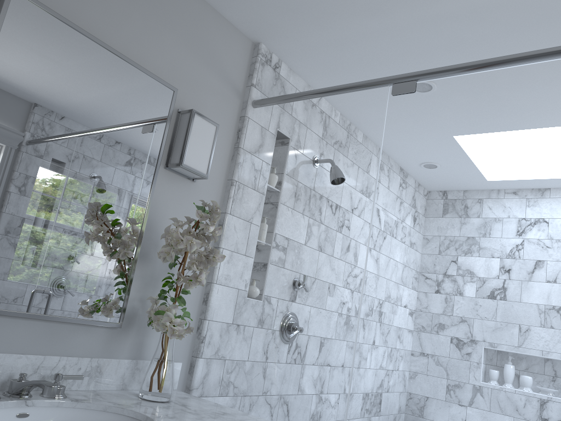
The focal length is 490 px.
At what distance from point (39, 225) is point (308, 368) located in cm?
368

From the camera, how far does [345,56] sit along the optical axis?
243 cm

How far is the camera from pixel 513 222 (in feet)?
19.8

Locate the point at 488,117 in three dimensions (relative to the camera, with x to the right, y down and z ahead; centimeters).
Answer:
(248, -111, 580)

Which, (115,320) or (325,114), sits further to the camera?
(325,114)

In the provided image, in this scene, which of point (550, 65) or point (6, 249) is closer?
point (6, 249)

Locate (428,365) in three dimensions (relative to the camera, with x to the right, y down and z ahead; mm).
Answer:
(1661, 1741, 5445)

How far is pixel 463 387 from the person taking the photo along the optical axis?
5.13 metres

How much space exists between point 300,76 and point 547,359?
4.21 m

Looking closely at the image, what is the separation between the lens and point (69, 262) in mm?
1638

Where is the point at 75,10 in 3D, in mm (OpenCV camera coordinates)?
(-709, -692, 1684)

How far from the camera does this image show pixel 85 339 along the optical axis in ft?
5.62

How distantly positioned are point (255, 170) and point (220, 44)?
3.86m

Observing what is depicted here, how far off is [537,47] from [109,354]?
2.16 m

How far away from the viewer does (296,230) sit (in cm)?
566

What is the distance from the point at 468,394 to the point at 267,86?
4166 mm

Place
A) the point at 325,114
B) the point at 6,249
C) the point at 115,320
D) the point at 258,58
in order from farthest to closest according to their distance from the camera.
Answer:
the point at 325,114, the point at 258,58, the point at 115,320, the point at 6,249

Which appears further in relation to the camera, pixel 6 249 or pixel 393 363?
pixel 393 363

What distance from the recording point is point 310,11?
2.13 metres

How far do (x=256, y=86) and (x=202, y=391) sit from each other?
3.21 meters

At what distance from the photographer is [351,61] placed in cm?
246

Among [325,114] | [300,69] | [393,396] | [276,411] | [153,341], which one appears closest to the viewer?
[153,341]

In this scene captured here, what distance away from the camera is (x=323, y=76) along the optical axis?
2.65 metres
